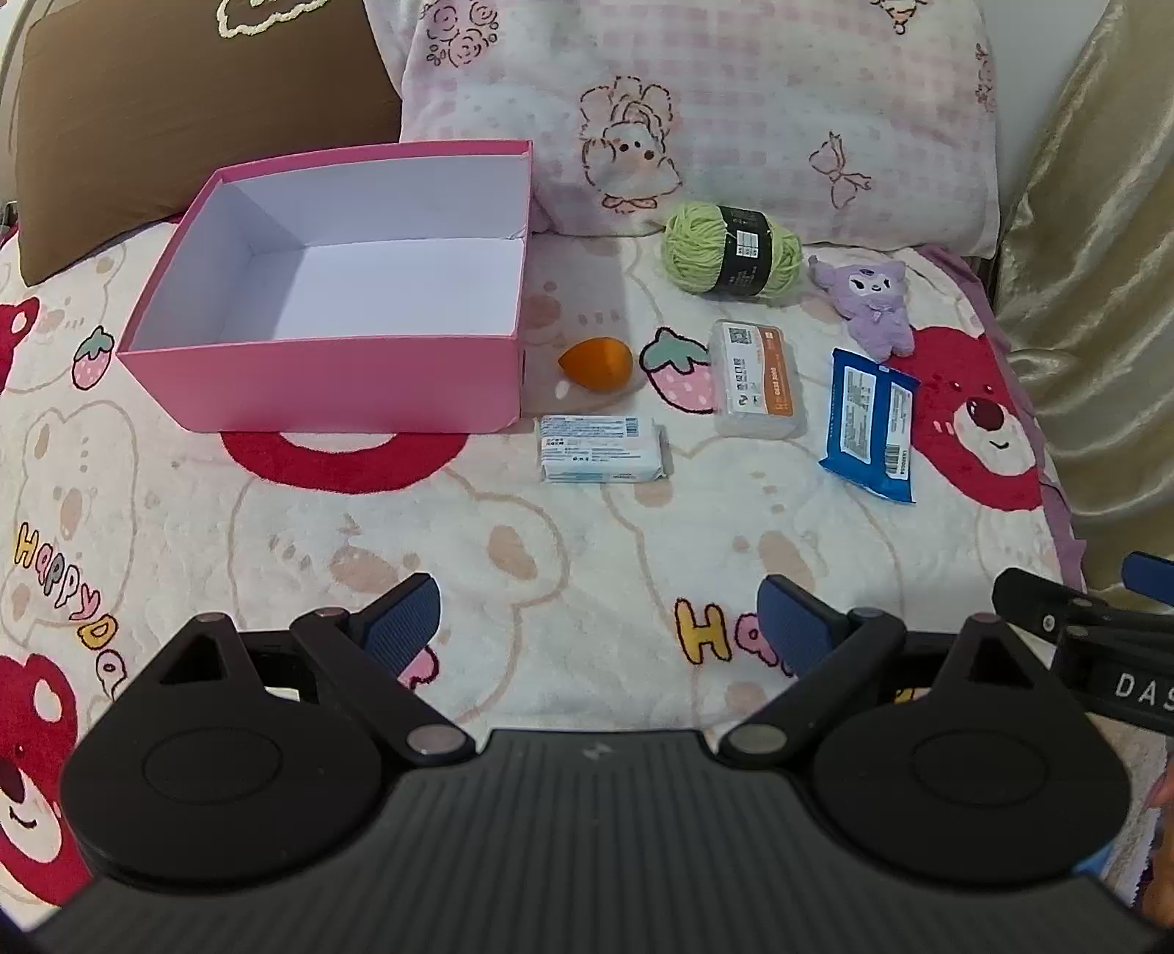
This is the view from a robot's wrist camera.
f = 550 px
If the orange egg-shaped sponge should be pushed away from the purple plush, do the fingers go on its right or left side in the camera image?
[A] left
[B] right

B

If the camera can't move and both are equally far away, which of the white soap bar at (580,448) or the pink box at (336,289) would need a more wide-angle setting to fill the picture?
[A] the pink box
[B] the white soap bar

A

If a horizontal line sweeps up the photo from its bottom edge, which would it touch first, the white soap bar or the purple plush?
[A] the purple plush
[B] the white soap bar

B

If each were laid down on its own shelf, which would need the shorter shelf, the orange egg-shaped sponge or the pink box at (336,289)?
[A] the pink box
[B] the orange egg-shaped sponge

B

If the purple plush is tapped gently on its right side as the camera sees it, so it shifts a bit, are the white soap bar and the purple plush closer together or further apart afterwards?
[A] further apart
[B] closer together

B

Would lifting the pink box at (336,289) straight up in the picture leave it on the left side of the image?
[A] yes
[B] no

A

